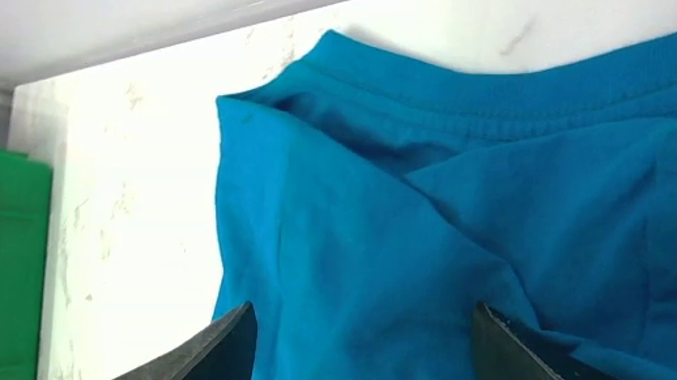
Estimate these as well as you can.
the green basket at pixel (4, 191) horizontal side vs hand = left
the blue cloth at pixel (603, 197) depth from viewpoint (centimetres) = 12.8
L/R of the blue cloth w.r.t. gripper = right
